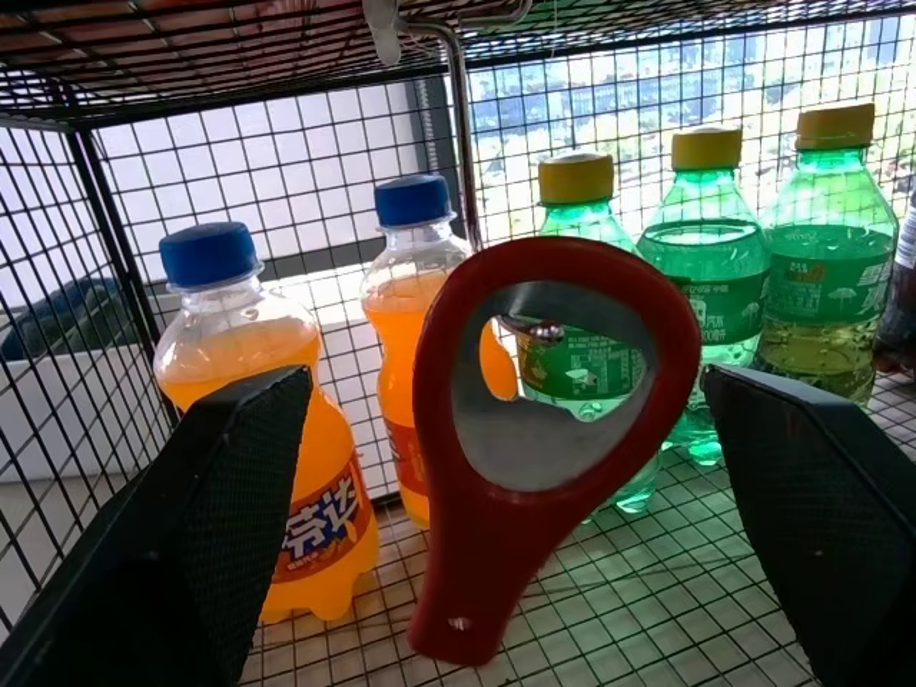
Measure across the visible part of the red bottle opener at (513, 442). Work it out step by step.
Actual size: about 3.8 cm
Opposite edges: (415, 364), (595, 508)
Size in the image = sqrt((595 - 415)^2 + (508 - 364)^2) = 231 px
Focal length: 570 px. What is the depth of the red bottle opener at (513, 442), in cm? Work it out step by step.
Depth = focal length * actual size / size in the image = 570 * 3.8 / 231 = 9.4 cm
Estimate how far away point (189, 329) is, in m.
0.20
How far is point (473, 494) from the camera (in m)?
0.09
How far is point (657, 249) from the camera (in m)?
0.27
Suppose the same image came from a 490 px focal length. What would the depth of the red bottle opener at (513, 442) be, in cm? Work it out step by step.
Depth = focal length * actual size / size in the image = 490 * 3.8 / 231 = 8.1 cm
